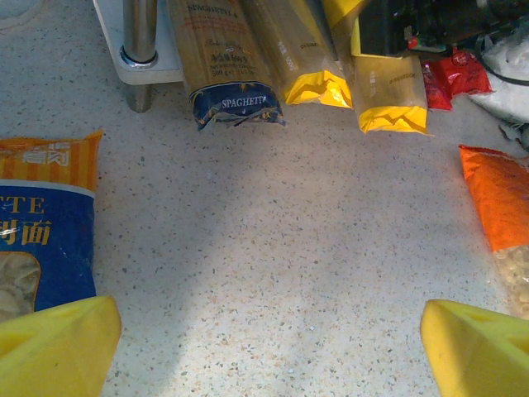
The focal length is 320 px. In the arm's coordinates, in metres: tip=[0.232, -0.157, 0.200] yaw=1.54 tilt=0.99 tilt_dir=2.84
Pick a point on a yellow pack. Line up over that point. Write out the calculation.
Yellow pack: at (390, 103)
Where the gripper would land: (177, 342)
Gap right in the image ≈ 0.154 m
Gap up in the image ≈ 0.205 m
Image right, in the arm's axes = (cos(yaw), sin(yaw)) = (cos(1.54), sin(1.54)) = (0.031, 1.000)
Image up, in the arm's axes = (-sin(yaw), cos(yaw)) = (-1.000, 0.031)
Move = gap right * image right + gap up * image up = 0.154 * (0.031, 1.000) + 0.205 * (-1.000, 0.031) = (-0.200, 0.160) m
New position = tip + move = (0.232, -0.157) + (-0.200, 0.160) = (0.032, 0.003) m
Distance to move = sqrt((-0.200)^2 + 0.160^2) = 0.256 m
Lined up to begin with (within 0.02 m)? 0.256 >= 0.02, so no
